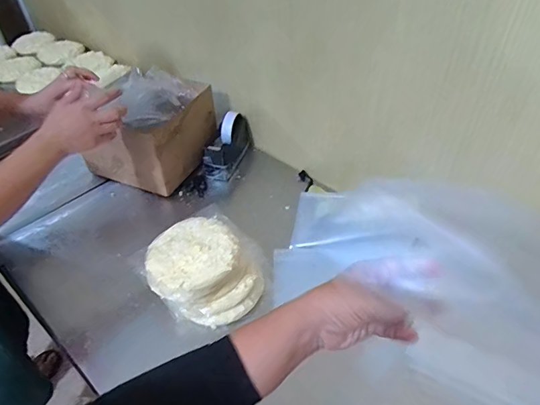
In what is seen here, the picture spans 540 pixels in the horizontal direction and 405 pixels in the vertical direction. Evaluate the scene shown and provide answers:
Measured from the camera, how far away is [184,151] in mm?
886

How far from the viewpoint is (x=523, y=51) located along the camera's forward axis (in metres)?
0.523

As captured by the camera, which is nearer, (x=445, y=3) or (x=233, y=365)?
(x=233, y=365)

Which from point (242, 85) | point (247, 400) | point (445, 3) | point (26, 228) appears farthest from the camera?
point (242, 85)

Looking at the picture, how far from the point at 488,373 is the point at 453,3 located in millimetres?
536

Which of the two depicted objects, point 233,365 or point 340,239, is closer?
point 233,365

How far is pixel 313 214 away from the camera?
80.9cm

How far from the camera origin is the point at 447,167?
68.1 cm

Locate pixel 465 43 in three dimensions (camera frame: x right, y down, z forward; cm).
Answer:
(27.3, -22.1, 56.5)

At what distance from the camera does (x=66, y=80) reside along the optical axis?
0.754 meters

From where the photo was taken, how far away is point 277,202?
2.882 ft

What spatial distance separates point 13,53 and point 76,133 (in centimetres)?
100.6

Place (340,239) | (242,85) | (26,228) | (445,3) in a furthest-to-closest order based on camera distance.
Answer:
(242,85) > (26,228) > (340,239) > (445,3)

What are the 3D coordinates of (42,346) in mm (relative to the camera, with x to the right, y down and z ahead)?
(-800, 508, 1425)

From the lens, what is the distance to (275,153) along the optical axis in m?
0.987

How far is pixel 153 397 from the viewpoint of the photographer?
1.167ft

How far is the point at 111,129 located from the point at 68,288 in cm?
31.7

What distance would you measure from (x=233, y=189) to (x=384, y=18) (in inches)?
19.43

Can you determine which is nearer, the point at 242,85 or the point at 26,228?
the point at 26,228

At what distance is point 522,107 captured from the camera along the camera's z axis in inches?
21.93

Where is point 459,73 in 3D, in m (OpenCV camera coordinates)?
(0.278, -0.189, 0.594)

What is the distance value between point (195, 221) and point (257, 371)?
37.2 centimetres

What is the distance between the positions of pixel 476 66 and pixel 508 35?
0.055 metres
